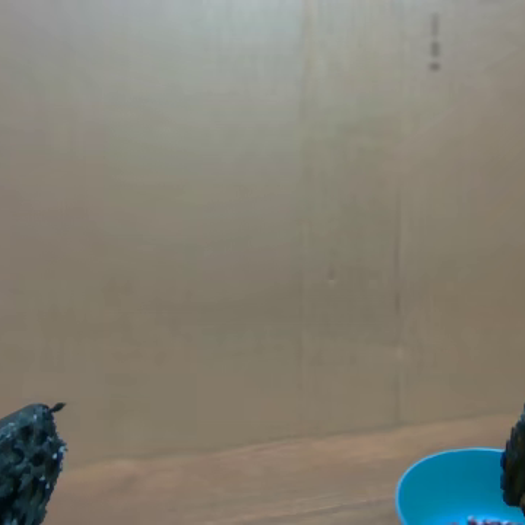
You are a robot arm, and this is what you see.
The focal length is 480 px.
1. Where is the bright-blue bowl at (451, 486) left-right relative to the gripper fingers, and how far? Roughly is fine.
Looks like 14 cm to the right.
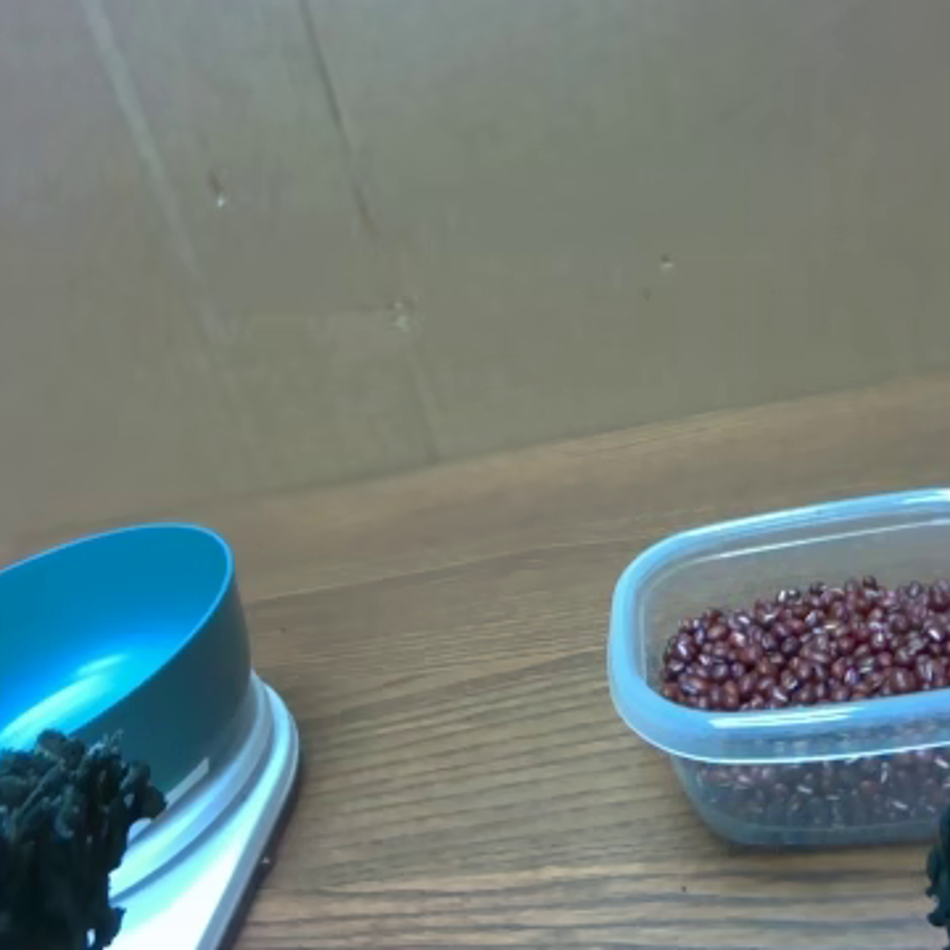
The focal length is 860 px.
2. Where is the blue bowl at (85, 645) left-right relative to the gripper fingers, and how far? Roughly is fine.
Looks like 22 cm to the left.
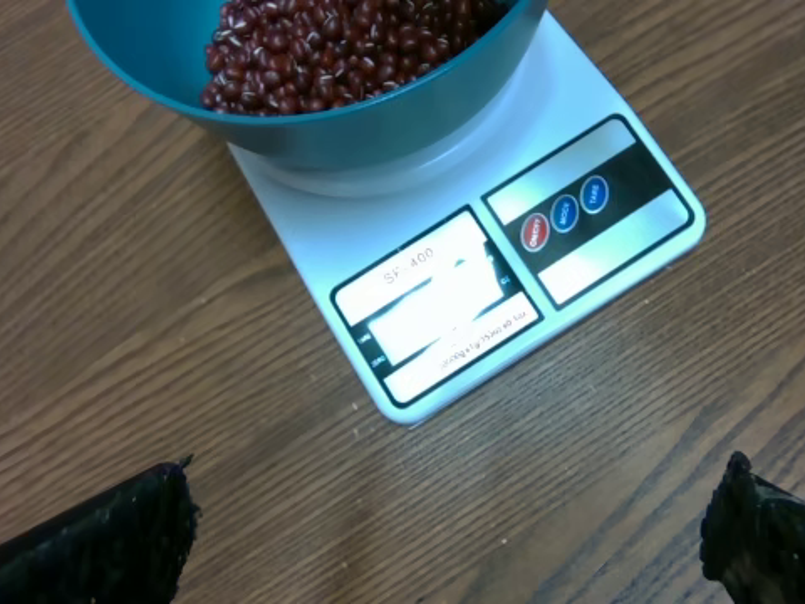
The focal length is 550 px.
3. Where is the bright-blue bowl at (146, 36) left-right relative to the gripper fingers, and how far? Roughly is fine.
Looks like 11 cm to the left.
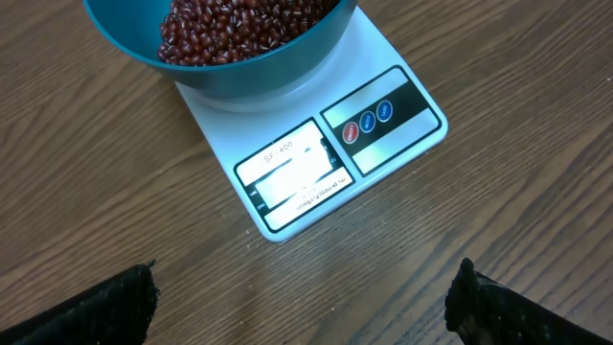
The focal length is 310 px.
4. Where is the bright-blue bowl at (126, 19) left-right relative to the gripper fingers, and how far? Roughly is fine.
Looks like 11 cm to the left.
